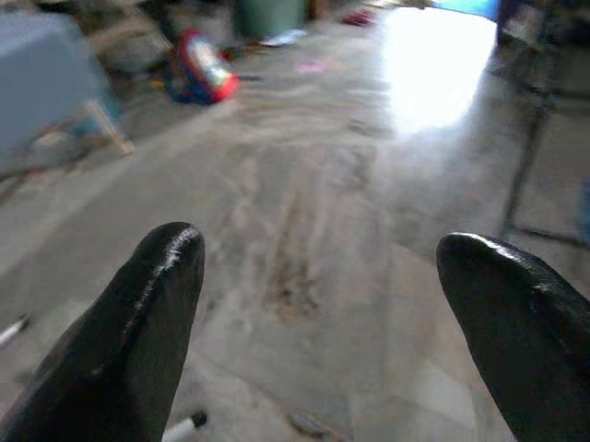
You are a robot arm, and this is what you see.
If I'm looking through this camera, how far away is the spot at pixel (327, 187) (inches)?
Roughly 47.3 in from the viewpoint.
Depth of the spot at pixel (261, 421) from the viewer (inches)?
29.9 in from the camera.
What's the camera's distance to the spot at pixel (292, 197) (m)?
1.181 m or so.
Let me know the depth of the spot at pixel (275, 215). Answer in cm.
The camera is 113.5 cm from the spot at pixel (275, 215).
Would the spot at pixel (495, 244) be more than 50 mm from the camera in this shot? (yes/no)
yes
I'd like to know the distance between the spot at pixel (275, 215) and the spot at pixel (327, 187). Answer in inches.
approx 7.8 in
